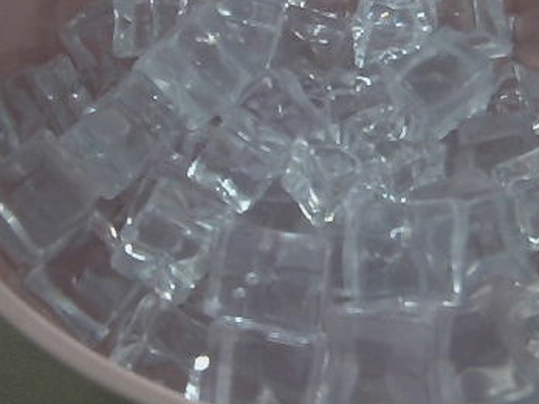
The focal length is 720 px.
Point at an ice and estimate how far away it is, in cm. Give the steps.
Position in the image: (31, 198)
Endpoints: (2, 158), (66, 244)
Span in pixels = sqrt((66 - 2)**2 + (244 - 158)**2) = 107 px
Real span ~ 2.5 cm
Depth = focal length * real span / span in pixels = 720 * 2.5 / 107 = 16.8 cm
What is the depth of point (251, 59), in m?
0.197
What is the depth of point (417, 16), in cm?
21.0
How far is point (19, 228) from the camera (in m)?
0.155
